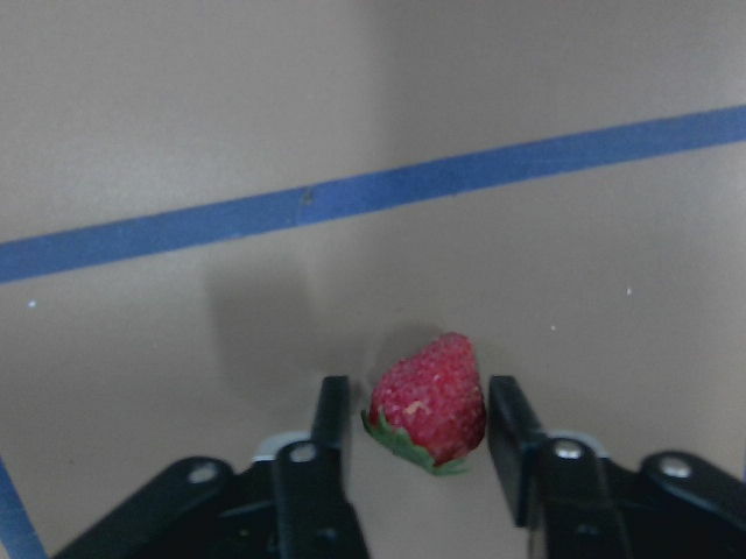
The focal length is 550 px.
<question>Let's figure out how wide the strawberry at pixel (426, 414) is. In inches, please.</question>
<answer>I'd estimate 1.1 inches.</answer>
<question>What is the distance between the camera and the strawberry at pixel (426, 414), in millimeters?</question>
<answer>131 millimeters or so.</answer>
